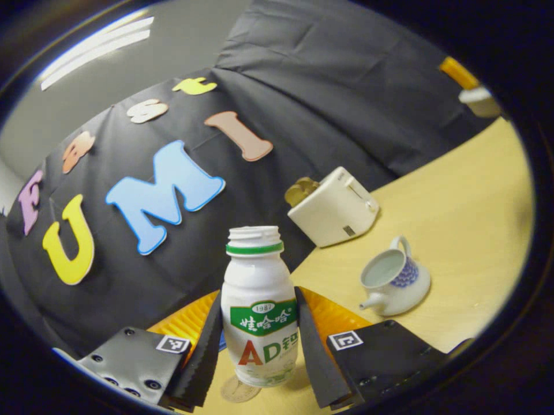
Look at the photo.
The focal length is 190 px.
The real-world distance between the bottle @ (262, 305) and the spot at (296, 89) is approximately 0.785 metres.
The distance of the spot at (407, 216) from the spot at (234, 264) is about 0.337 metres.
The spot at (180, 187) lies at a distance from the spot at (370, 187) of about 0.662 metres.
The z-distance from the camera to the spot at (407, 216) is 0.293 metres.
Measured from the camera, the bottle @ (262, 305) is 0.095 metres away.
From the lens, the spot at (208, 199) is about 0.553 metres away.
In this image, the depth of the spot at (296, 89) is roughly 0.594 metres.
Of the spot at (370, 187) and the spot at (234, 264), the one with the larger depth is the spot at (370, 187).
